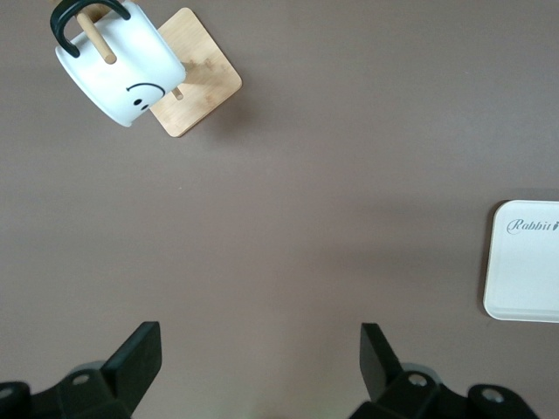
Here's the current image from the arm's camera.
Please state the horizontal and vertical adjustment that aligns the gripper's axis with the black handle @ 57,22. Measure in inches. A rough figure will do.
Left 7 in; up 8 in
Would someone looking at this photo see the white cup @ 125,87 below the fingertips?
No
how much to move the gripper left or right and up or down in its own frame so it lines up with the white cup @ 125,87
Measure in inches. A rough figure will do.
Left 6 in; up 7 in
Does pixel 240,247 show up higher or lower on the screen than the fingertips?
Higher
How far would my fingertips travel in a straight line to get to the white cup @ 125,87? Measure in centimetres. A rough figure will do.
28 cm
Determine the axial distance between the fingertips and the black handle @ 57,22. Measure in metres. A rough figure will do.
0.14 m
